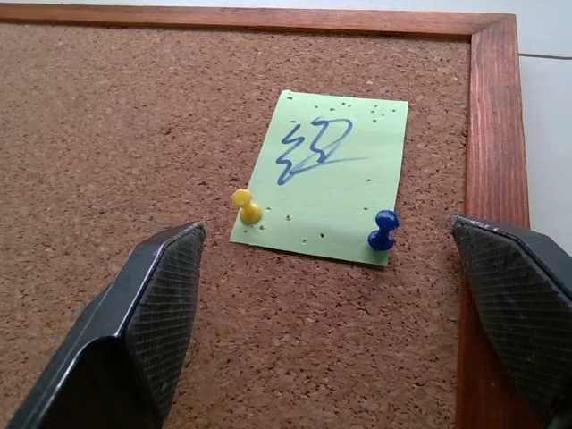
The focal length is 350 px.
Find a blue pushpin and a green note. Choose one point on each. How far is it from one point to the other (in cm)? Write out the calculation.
Blue pushpin: pixel (383, 231), depth ≈ 9.8 cm
Green note: pixel (320, 175), depth ≈ 12.6 cm
Difference across the image ≈ 2.4 cm
Depth difference = 12.6 - 9.8 = 2.8 cm
Straight-line distance = √(difference across the image² + depth difference²) = √(2.4² + 2.8²) = 3.7 cm
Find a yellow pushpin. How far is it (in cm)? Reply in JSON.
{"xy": [246, 206], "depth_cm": 11.6}
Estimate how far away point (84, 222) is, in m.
0.128
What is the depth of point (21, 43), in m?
0.207
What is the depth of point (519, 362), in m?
0.071
